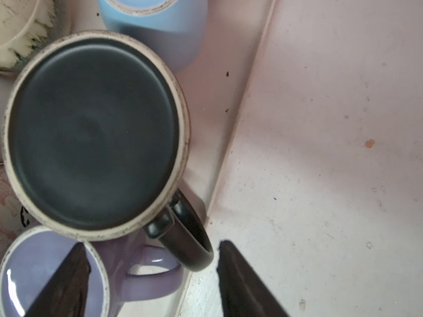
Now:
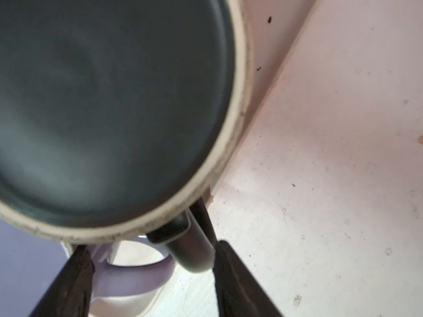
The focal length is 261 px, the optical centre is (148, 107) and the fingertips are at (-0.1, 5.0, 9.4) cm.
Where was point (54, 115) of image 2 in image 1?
[81, 162]
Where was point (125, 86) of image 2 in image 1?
[119, 139]
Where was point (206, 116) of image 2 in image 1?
[167, 149]
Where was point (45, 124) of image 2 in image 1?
[76, 169]
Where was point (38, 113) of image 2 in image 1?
[71, 162]
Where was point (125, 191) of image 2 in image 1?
[127, 202]
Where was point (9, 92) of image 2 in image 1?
[55, 152]
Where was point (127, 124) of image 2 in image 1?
[123, 161]
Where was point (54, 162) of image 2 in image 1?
[83, 191]
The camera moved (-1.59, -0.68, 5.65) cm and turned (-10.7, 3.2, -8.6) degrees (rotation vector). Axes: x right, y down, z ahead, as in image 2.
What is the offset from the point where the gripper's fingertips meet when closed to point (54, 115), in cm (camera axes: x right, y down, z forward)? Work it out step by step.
Same point in image 1: (81, 162)
Lens distortion: small, but non-square pixels can throw off triangulation
Estimated depth ≈ 7.9 cm
Right of the camera = (x − centre x) × depth / focal length = (54 − 148) × 7.9 / 261 = -2.8 cm
Down from the camera = (y − centre y) × depth / focal length = (115 − 107) × 7.9 / 261 = 0.2 cm
Offset = (right, down, depth) − fingertips = (-2.8, 0.2, 7.9) − (-0.1, 5.0, 9.4) = (-2.7, -4.8, -1.5) cm
Between the fingers? no
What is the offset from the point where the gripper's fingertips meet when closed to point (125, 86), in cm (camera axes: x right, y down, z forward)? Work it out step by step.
Same point in image 1: (119, 139)
Lens distortion: small
Corrected for the turn = (119, 139) rotated by (10.7, -3.2, 8.6) degrees = (103, 84)
Disparity in x = 103 − 125 = -22 px
Pixels from centre = 103 − 148 = -45 px
Depth = (focal length × move right − pixels from centre × move ahead) / disparity = (261 × (-1.59) − (-45) × 5.65) / (-22) = (-414.99 − (-254.25)) / (-22) = -160.74 / (-22) = 7.3 cm
Right of the camera = (x − centre x) × depth / focal length = (125 − 148) × 7.3 / 261 = -0.6 cm
Down from the camera = (y − centre y) × depth / focal length = (86 − 107) × 7.3 / 261 = -0.6 cm
Offset = (right, down, depth) − fingertips = (-0.6, -0.6, 7.3) − (-0.1, 5.0, 9.4) = (-0.5, -5.6, -2.1) cm
Between the fingers? no
